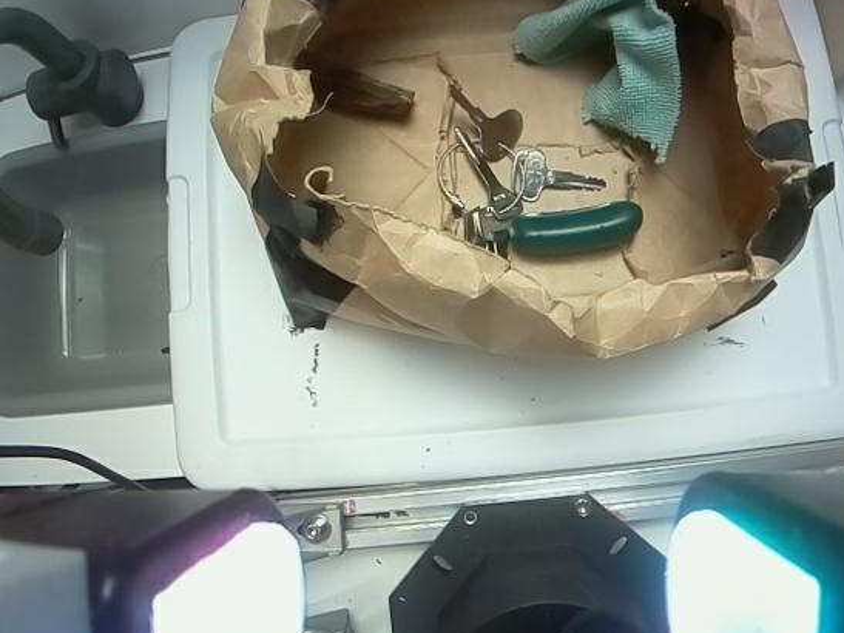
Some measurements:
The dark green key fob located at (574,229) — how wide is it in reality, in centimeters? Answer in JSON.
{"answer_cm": 2.4}

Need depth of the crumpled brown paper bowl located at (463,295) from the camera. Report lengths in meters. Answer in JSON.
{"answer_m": 0.183}

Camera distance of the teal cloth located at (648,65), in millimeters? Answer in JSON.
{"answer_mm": 251}

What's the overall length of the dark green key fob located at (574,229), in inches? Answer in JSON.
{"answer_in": 2.8}

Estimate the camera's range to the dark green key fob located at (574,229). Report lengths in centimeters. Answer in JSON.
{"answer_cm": 28.0}

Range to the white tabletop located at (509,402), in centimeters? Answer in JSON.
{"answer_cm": 29.3}

